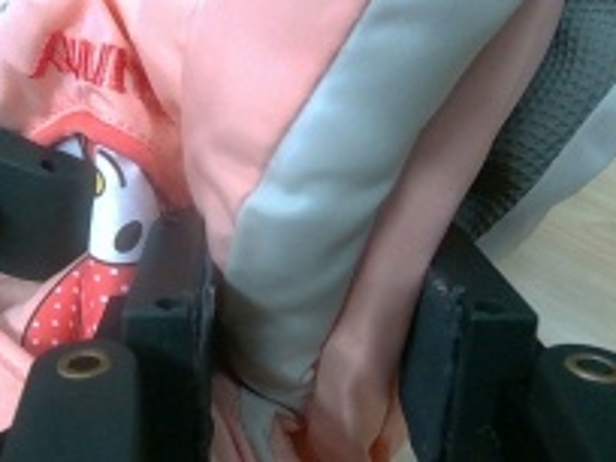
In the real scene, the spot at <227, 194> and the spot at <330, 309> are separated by 0.02 metres, point to point.
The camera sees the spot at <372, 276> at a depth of 0.08 metres.
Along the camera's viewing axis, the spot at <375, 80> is 0.07 metres out.
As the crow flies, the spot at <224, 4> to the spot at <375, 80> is 0.02 metres.
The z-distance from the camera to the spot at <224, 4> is 0.07 metres.
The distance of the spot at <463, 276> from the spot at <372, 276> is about 0.01 metres.
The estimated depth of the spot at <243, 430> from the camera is 0.09 metres.
